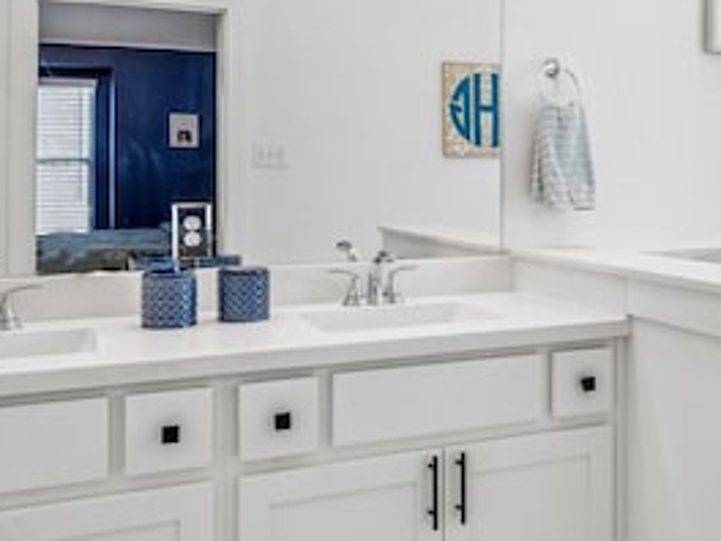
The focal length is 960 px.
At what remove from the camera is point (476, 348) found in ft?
6.44

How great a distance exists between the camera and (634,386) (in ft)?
6.83

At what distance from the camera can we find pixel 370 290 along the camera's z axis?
2363 millimetres

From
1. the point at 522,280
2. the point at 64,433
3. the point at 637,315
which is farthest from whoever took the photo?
the point at 522,280

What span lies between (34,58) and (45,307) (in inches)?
21.0

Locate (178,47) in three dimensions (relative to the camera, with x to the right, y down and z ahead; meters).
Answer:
(-0.41, -0.51, 2.22)

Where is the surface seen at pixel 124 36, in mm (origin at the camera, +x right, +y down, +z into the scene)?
(-518, -521, 2171)

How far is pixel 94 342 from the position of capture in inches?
76.2

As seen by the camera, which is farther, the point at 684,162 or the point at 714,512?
the point at 684,162

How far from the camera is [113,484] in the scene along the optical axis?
1.75m

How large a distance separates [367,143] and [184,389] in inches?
34.4

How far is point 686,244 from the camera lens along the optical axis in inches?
109

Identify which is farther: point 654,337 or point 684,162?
point 684,162

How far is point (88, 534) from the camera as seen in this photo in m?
1.74

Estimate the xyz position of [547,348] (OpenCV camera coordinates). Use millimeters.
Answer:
(401, 164, 2037)

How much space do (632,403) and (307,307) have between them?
791 millimetres

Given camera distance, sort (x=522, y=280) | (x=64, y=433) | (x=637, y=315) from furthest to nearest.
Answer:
(x=522, y=280) > (x=637, y=315) > (x=64, y=433)

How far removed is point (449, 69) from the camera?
2440mm

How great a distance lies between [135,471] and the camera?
5.78ft

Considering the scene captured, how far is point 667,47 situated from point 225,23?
1.28 m

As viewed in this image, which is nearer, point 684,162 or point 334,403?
point 334,403

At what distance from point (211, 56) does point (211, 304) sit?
1.88ft

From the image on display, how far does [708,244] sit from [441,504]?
132 centimetres
